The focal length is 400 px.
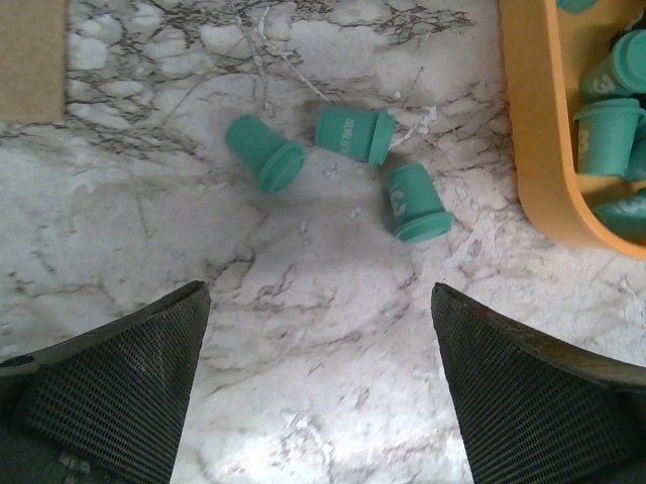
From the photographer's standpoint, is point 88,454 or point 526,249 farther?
point 526,249

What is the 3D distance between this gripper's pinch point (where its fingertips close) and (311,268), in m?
0.10

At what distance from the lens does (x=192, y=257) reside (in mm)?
243

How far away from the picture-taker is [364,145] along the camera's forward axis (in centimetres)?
22.7

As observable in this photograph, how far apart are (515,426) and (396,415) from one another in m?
0.17

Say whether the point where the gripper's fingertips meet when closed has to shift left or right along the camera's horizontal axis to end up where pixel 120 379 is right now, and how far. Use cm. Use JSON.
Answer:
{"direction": "left", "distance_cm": 3.8}

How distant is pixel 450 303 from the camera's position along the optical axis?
128mm

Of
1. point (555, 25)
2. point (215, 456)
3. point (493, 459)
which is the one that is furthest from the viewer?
point (215, 456)

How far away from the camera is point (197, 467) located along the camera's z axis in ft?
0.77

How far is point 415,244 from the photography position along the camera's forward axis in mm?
252

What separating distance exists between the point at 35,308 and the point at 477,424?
25.1 centimetres

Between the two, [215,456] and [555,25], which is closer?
[555,25]

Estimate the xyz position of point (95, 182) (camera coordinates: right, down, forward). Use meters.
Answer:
(-0.141, -0.038, 0.243)

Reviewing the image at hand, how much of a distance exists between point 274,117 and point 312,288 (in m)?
0.11

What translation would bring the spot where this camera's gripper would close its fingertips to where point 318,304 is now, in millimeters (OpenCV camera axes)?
(4, 20, 96)

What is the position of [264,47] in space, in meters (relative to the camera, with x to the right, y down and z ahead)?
(-0.038, -0.128, 0.257)

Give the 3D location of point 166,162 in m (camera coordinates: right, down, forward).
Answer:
(-0.098, -0.051, 0.247)

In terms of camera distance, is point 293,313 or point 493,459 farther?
point 293,313

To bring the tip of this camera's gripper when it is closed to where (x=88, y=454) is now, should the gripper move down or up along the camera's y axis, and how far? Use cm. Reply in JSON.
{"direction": "down", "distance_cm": 2.2}

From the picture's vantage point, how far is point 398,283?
0.25 metres

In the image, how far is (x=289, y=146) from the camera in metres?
0.22

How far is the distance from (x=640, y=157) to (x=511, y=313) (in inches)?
4.70

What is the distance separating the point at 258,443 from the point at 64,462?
18.6 centimetres

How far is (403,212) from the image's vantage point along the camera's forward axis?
8.97 inches

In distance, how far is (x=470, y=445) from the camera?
0.11 metres

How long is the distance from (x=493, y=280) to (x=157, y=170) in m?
0.22

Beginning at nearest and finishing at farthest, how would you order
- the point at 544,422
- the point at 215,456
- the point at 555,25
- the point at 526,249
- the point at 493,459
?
the point at 544,422 < the point at 493,459 < the point at 555,25 < the point at 215,456 < the point at 526,249
